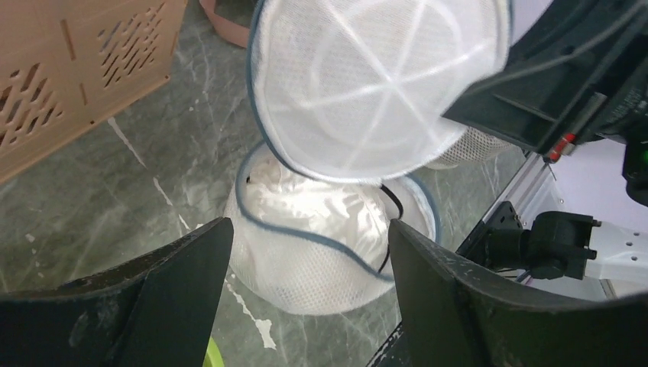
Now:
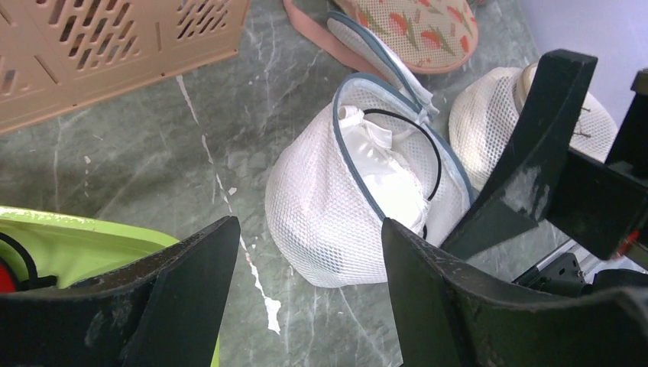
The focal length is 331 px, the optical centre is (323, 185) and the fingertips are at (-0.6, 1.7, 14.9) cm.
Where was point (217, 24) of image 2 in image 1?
[145, 61]
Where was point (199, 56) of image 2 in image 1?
[129, 93]
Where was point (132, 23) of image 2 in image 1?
[51, 93]
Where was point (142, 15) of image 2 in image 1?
[63, 83]
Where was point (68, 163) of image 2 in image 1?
[7, 247]
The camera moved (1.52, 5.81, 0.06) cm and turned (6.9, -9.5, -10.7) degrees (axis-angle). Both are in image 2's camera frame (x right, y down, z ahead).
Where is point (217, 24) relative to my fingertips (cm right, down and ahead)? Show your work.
In image 1: (145, 61)
Lens distortion: small
With the camera's turn undone = (145, 61) rotated by (-6.9, 9.5, 10.7) degrees = (235, 88)
Disparity in y = 88 - 24 = 64 px
Pixels from centre = 88 - 185 = -97 px
Depth = (focal length × move down - pixels from centre × move ahead) / disparity = (331 × 5.81 - (-97) × 0.06) / 64 = (1923.11 - (-5.82)) / 64 = 1928.93 / 64 = 30.1 cm
Right of the camera ≈ -9.7 cm
Down from the camera ≈ -14.9 cm
From the fingertips = (right, down, depth) - fingertips = (-9.7, -14.9, 30.1) - (-0.6, 1.7, 14.9) = (-9.1, -16.6, 15.2) cm
Between the fingers? no
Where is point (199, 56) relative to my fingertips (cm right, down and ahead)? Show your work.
In image 1: (129, 93)
Lens distortion: small
With the camera's turn undone = (129, 93) rotated by (-6.9, 9.5, 10.7) degrees = (215, 114)
Disparity in y = 114 - 56 = 58 px
Pixels from centre = 114 - 185 = -71 px
Depth = (focal length × move down - pixels from centre × move ahead) / disparity = (331 × 5.81 - (-71) × 0.06) / 58 = (1923.11 - (-4.26)) / 58 = 1927.37 / 58 = 33.2 cm
Right of the camera ≈ -12.4 cm
Down from the camera ≈ -13.1 cm
From the fingertips = (right, down, depth) - fingertips = (-12.4, -13.1, 33.2) - (-0.6, 1.7, 14.9) = (-11.8, -14.8, 18.3) cm
Between the fingers? no
